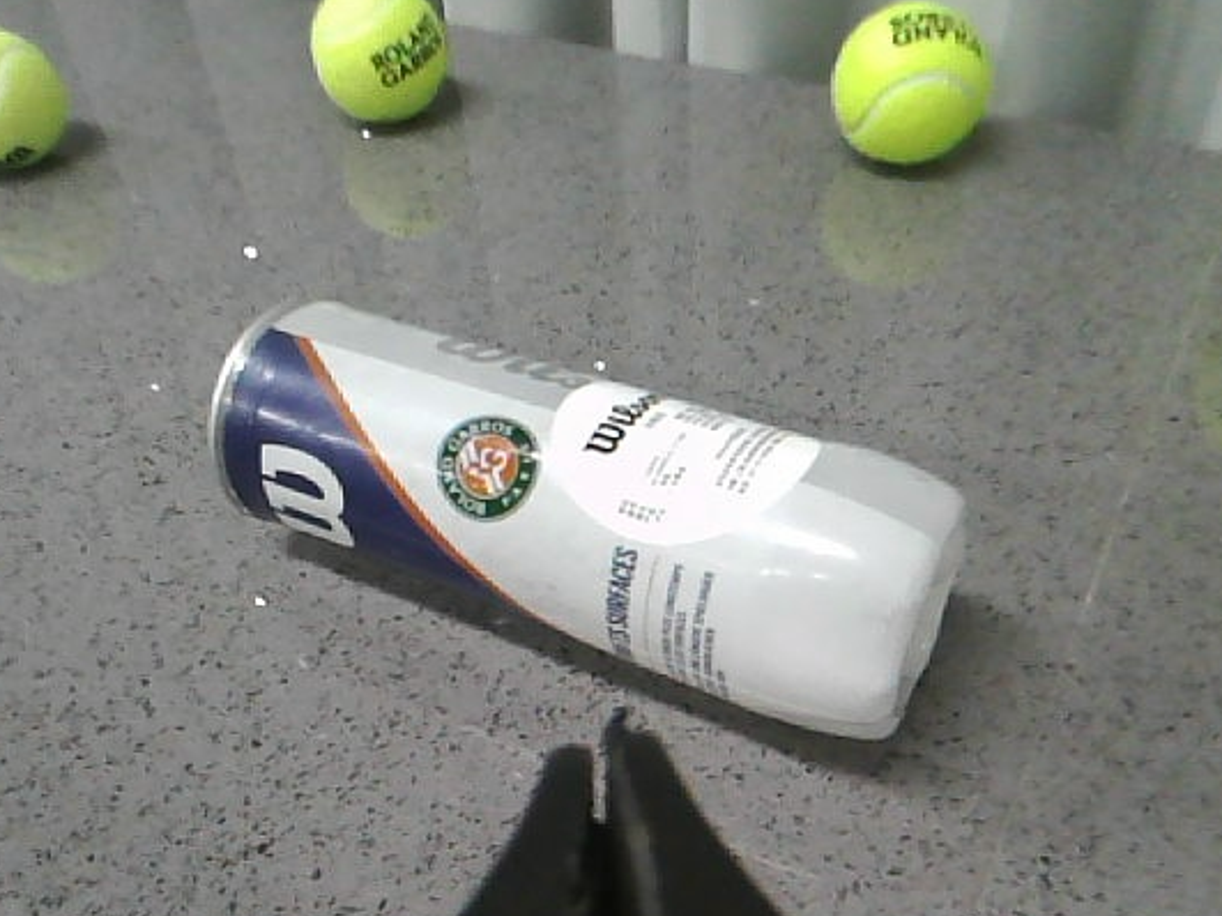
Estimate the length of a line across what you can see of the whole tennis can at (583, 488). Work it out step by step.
True size ~ 6.8 cm
Edge pixels: (543, 618), (616, 383)
Size in the image = sqrt((616 - 543)**2 + (618 - 383)**2) = 246 px
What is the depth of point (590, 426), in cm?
30.1
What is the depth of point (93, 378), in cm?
45.9
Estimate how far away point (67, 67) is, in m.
0.694
